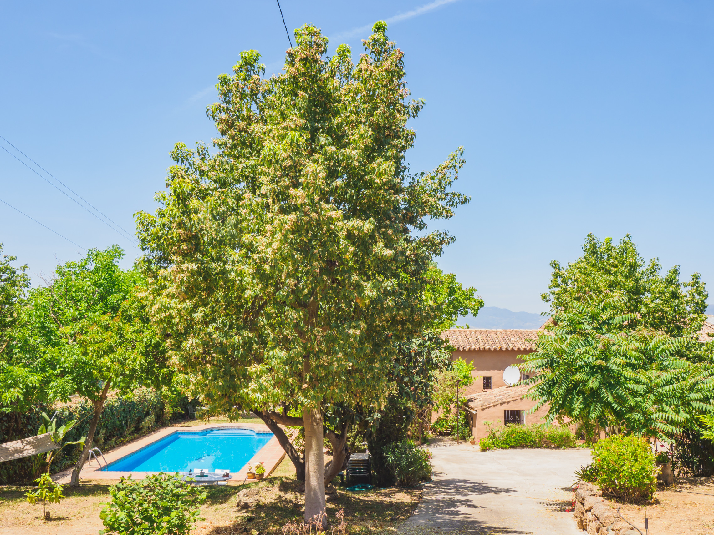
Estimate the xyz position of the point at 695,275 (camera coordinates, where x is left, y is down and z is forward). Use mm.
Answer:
(-13969, 322, 20817)

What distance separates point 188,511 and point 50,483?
8.35 metres

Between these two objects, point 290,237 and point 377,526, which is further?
point 377,526

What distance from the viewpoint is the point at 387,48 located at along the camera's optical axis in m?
12.6

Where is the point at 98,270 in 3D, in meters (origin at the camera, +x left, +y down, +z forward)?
(19.57, 0.24, 38.43)

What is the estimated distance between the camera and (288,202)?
10764 mm

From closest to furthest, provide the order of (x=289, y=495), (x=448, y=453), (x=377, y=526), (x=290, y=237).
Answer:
(x=290, y=237), (x=377, y=526), (x=289, y=495), (x=448, y=453)

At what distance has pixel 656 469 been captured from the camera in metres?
12.5

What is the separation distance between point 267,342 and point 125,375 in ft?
22.2

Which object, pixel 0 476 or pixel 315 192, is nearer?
pixel 315 192

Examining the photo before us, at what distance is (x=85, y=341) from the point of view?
1588cm

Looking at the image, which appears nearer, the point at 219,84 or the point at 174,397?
the point at 219,84

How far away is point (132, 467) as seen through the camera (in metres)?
23.1

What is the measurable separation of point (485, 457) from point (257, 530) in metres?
15.3

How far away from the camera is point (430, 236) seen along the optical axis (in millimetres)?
14704

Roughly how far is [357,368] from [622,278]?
1534 cm

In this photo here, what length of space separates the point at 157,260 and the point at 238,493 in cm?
707

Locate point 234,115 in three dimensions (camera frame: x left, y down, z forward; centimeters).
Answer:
(330, -408, 1374)

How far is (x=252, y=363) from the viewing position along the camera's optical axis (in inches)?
435

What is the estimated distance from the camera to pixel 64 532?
11.5 meters

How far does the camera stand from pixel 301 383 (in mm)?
10465

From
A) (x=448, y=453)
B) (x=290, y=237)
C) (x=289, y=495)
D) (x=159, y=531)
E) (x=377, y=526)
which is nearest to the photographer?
(x=159, y=531)

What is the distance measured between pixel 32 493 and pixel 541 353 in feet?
46.1
